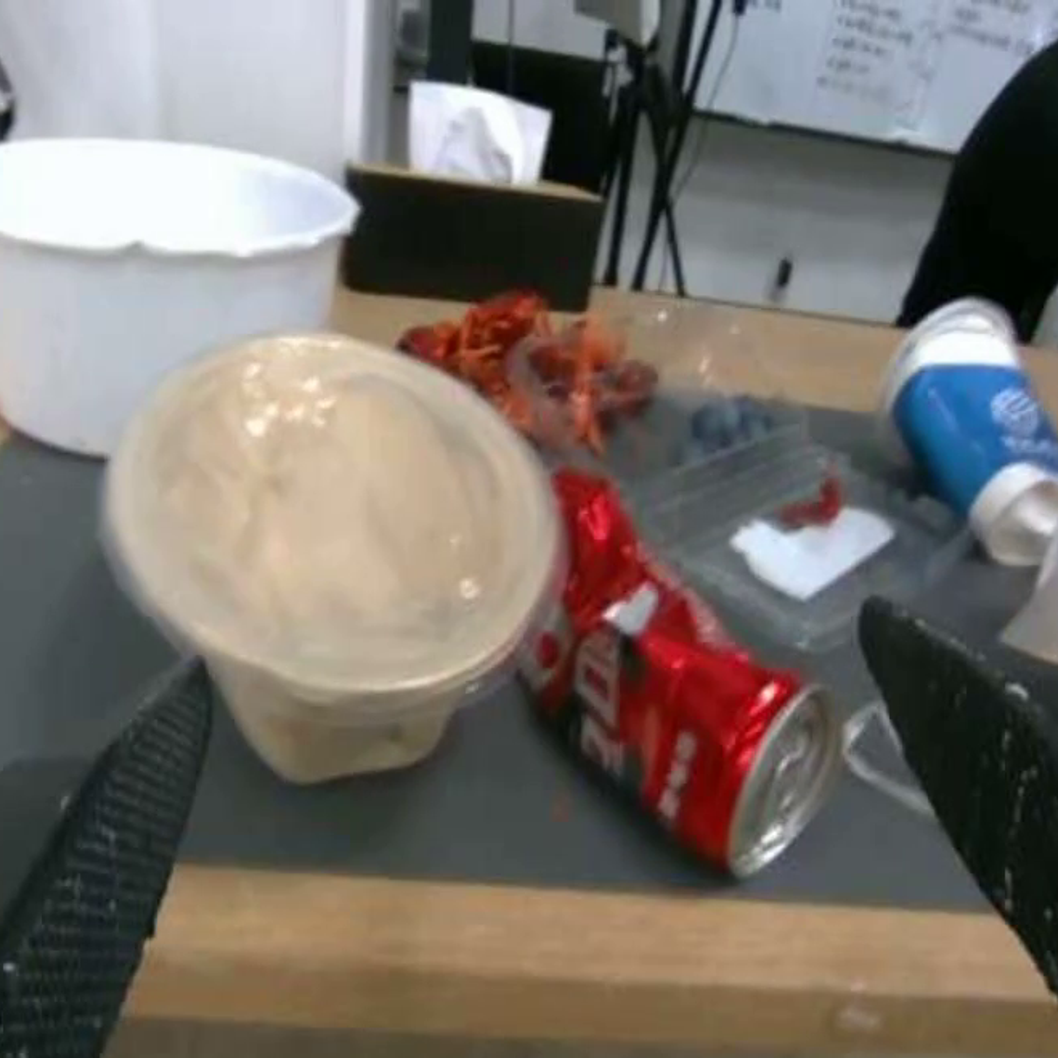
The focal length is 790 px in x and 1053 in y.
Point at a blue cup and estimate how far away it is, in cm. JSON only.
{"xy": [972, 426], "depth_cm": 45.5}
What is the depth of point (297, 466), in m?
0.324
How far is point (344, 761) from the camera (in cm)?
25.1
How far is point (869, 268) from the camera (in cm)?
289.2
